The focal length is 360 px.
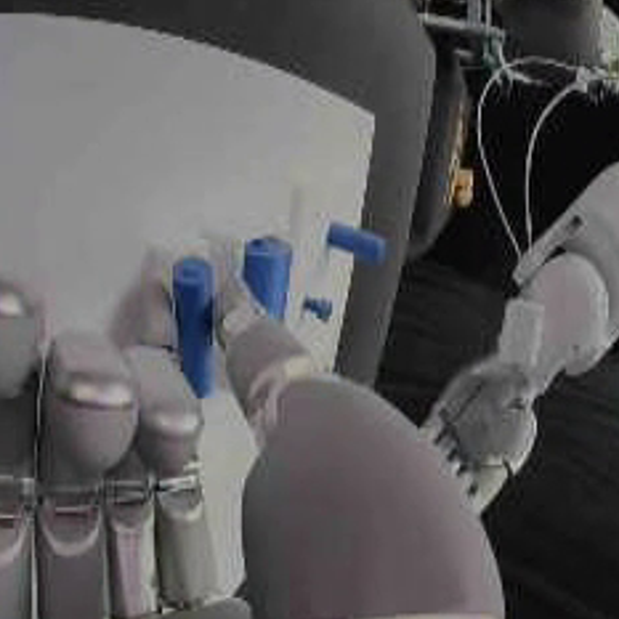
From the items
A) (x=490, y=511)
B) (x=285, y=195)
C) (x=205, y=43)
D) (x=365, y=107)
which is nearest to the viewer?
(x=205, y=43)

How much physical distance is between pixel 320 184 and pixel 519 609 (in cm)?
101.5

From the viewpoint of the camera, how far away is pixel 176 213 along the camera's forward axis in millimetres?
137

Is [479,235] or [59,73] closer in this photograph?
[59,73]

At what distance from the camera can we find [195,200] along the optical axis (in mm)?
145

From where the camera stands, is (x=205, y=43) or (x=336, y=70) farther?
(x=336, y=70)

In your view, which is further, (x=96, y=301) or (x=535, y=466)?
(x=535, y=466)

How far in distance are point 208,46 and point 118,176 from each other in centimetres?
6.2

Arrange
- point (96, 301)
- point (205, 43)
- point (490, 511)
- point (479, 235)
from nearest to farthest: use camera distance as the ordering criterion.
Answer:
point (96, 301), point (205, 43), point (490, 511), point (479, 235)

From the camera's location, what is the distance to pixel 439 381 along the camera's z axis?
5.028 feet

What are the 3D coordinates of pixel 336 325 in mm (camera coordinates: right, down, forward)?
(27, 12, 369)

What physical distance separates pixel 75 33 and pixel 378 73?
0.31 metres

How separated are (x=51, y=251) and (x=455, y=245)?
313.1 cm

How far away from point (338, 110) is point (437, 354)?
1.61 metres

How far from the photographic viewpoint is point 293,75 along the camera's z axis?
0.656 feet

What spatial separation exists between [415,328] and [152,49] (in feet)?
6.29

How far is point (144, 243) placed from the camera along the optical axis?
0.411 ft

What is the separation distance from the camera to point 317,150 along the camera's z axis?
239 millimetres

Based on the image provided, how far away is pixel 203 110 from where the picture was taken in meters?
0.14

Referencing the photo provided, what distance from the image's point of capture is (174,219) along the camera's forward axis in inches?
5.38

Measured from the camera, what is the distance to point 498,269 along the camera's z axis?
2.75 metres

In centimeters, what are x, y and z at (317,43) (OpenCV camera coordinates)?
(1.2, -13.9, 21.9)

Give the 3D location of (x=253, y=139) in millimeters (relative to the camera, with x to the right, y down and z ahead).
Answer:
(-25, -69, 174)
